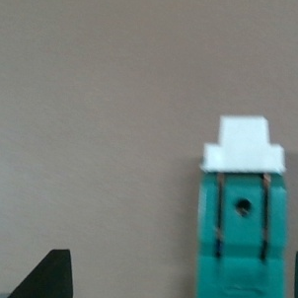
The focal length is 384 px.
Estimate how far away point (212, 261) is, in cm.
18.7
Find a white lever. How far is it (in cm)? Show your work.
Pixel: (244, 147)
Edge pixels: (243, 172), (244, 116)
Span in the image = √((244 − 243)² + (172 − 116)²) = 56 px
Actual span ≈ 2.8 cm
Distance from the camera = focal length × actual span ÷ span in the image = 384 × 2.8 ÷ 56 = 19.2 cm
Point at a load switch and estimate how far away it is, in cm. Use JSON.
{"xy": [241, 283], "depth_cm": 18.3}
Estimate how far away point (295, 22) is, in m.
0.26
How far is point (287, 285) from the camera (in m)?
0.21
